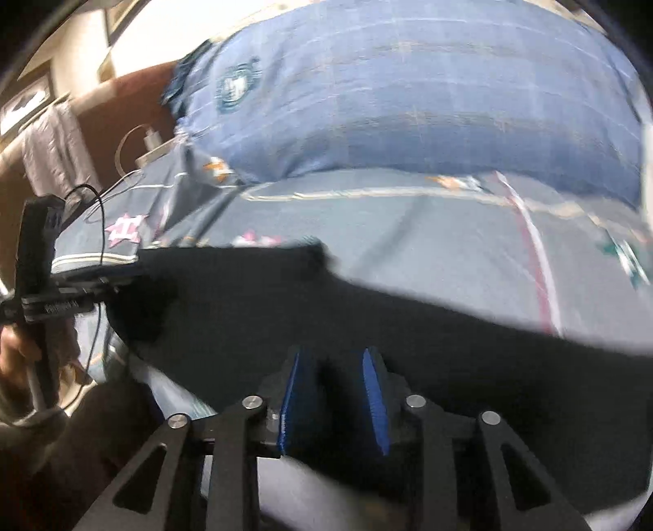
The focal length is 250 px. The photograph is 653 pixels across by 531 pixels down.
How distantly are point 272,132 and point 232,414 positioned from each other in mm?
547

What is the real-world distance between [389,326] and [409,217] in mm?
143

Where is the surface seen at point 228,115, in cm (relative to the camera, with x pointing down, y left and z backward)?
(-42.0, 24.1, -47.4)

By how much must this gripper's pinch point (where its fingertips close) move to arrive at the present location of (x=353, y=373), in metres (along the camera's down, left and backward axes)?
(0.010, -0.013, -0.004)

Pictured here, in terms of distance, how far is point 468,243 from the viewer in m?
0.196

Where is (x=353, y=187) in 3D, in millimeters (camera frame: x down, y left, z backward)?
(-144, -36, -339)

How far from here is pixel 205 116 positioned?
0.496m

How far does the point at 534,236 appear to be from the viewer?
17.9cm

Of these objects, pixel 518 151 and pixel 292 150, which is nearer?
pixel 518 151

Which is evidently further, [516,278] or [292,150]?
[292,150]

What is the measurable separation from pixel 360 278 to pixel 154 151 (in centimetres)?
74.9

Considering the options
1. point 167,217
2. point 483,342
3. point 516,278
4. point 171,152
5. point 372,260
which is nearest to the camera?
point 483,342

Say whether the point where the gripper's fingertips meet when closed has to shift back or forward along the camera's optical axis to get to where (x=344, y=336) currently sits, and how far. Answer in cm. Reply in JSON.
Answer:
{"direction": "forward", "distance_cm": 2.1}

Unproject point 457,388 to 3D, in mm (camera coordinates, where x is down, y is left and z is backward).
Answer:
(52, -68, -113)

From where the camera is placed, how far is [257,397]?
0.079 meters

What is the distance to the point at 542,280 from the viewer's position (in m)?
0.146

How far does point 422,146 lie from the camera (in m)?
0.371

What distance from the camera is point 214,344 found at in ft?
0.557

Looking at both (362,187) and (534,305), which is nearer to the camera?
(534,305)

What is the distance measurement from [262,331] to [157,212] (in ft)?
1.407

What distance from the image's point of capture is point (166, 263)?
0.811ft

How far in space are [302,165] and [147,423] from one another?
1.673 ft

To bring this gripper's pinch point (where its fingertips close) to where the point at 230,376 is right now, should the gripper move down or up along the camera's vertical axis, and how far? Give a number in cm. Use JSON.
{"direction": "down", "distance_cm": 2.1}

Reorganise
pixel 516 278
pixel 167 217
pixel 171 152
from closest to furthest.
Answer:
pixel 516 278 → pixel 167 217 → pixel 171 152

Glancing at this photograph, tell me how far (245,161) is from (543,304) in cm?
61.2

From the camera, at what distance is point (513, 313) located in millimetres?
138

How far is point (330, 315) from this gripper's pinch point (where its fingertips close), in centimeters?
3.8
